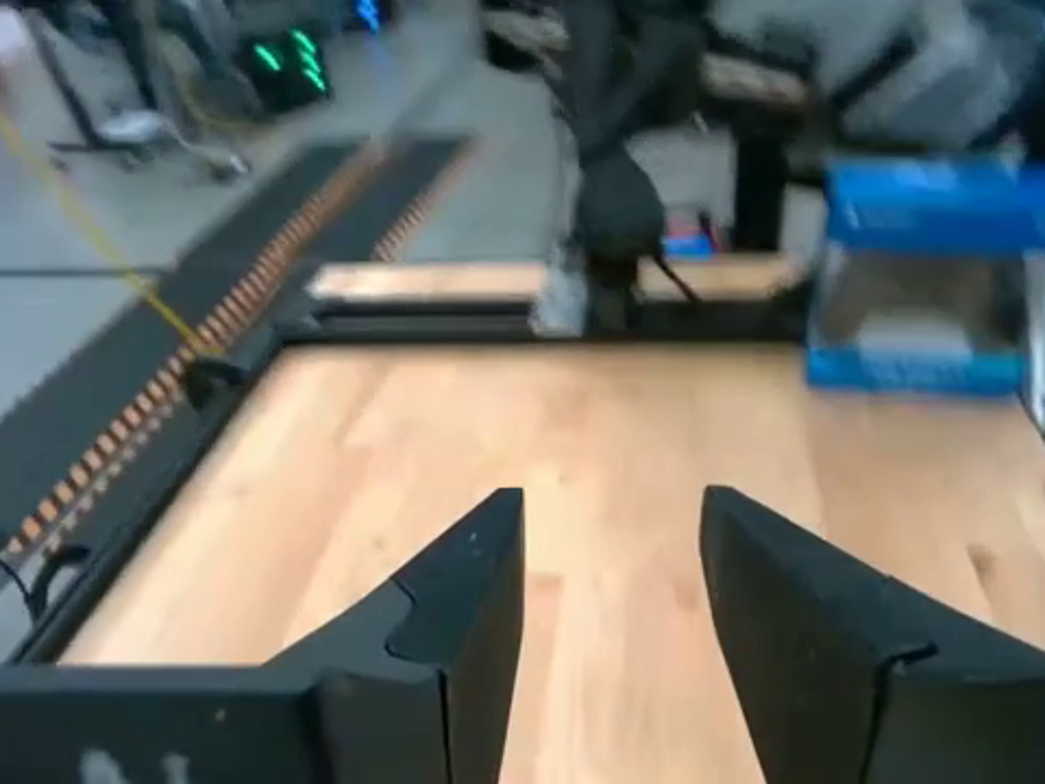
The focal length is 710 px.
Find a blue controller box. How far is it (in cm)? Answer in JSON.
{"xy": [939, 225], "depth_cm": 52.1}
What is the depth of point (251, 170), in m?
3.705
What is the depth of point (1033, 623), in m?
0.443
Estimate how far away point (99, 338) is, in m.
2.507
